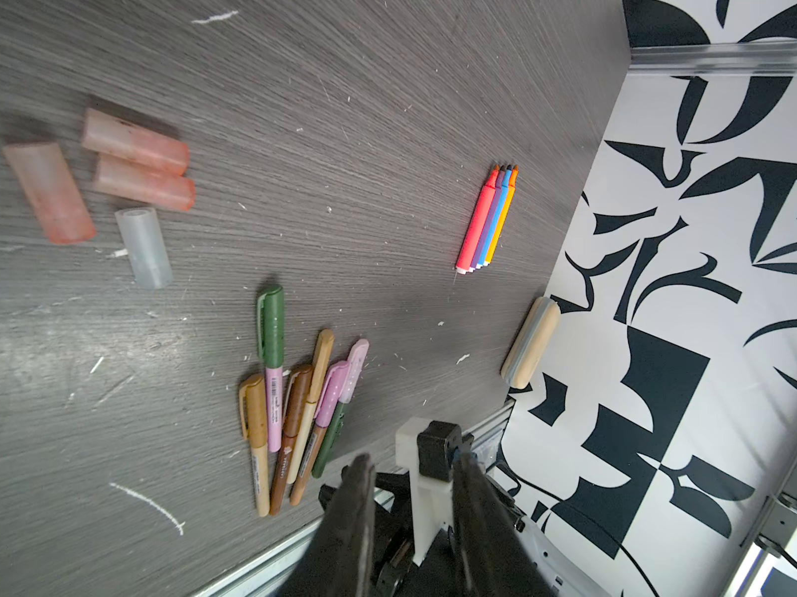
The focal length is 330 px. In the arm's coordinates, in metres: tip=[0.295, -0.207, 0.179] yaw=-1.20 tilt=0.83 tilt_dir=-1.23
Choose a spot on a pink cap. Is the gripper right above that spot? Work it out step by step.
Pink cap: at (36, 160)
Spot straight below the gripper: (191, 281)
Gap right in the picture ≈ -0.040 m
Gap up in the picture ≈ 0.068 m
Picture right, in the arm's axes = (cos(yaw), sin(yaw)) = (cos(-1.20), sin(-1.20)) = (0.362, -0.932)
Picture up, in the arm's axes = (-sin(yaw), cos(yaw)) = (0.932, 0.362)
Move = gap right × picture right + gap up × picture up = -0.040 × (0.362, -0.932) + 0.068 × (0.932, 0.362) = (0.049, 0.062) m
New position = tip + move = (0.295, -0.207) + (0.049, 0.062) = (0.344, -0.145) m
Length of the move = √(0.049² + 0.062²) = 0.079 m
Lined up (within 0.02 m)? 0.079 ≥ 0.02, so no
